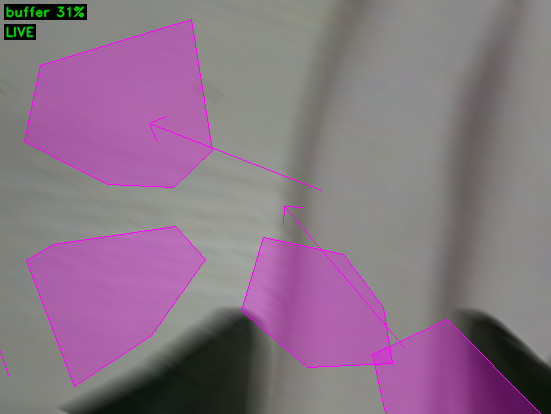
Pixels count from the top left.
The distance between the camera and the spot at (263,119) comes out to 25.3 cm.
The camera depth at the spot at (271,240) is 24.6 cm.
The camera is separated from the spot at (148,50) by 24.3 cm.
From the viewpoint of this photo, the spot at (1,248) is 21.6 cm away.
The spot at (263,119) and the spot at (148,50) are 3.9 cm apart.
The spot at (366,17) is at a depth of 27.7 cm.
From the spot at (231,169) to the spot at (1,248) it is 6.8 cm.
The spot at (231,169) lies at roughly 24.6 cm from the camera.
